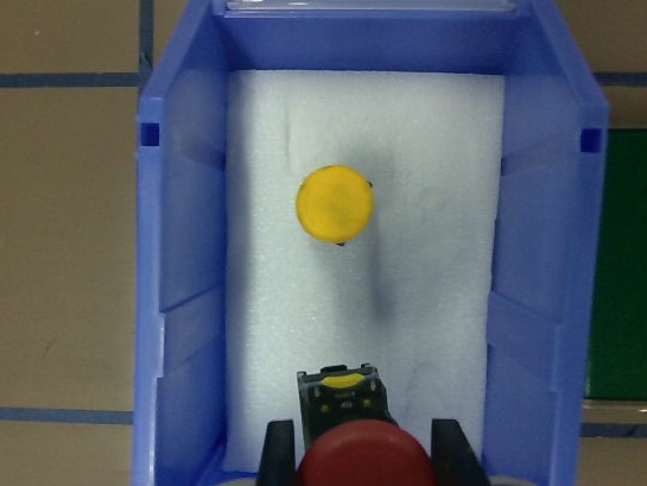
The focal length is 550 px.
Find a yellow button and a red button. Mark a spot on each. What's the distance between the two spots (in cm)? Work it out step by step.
Yellow button: at (335, 196), depth ≈ 27.1 cm
Red button: at (365, 475), depth ≈ 14.9 cm
Offset across the image ≈ 8.9 cm
Depth offset = 27.1 − 14.9 = 12.2 cm
Distance = √(offset across the image² + depth offset²) = √(8.9² + 12.2²) = 15.1 cm
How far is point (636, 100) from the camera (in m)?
0.367
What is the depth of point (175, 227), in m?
0.265
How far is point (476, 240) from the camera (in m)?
0.348
